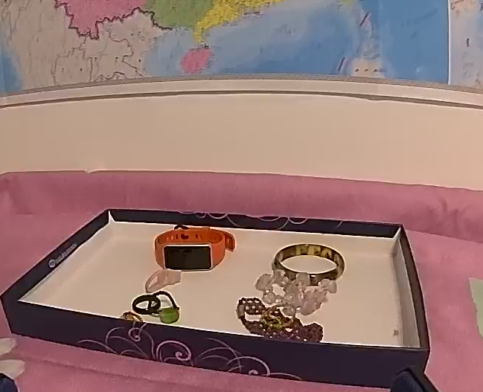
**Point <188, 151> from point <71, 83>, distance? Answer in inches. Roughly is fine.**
7 in.

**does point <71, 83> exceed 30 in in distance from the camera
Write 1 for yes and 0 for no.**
0

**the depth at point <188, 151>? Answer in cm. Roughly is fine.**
54 cm.

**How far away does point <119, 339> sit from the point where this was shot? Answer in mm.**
281 mm.

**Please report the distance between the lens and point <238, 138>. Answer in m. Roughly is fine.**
0.52 m.

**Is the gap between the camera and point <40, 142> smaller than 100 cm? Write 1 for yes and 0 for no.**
1

